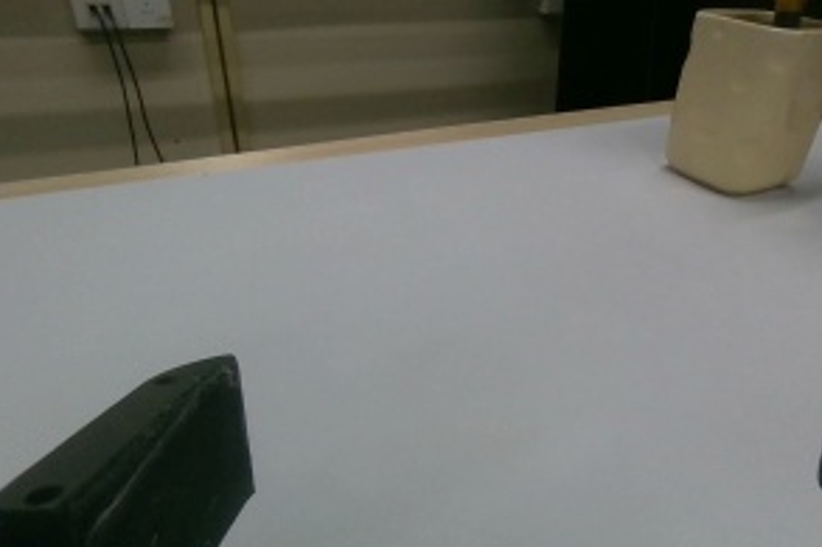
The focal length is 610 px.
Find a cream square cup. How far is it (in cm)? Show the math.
Location: (761, 68)
Edges: (679, 83), (821, 118)
Size in the image = sqrt((821 - 679)^2 + (118 - 83)^2) = 146 px
True size: about 9.7 cm
Depth = focal length * true size / size in the image = 610 * 9.7 / 146 = 40.5 cm
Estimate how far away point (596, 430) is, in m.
0.228
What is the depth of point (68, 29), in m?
1.145
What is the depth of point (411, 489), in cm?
20.0
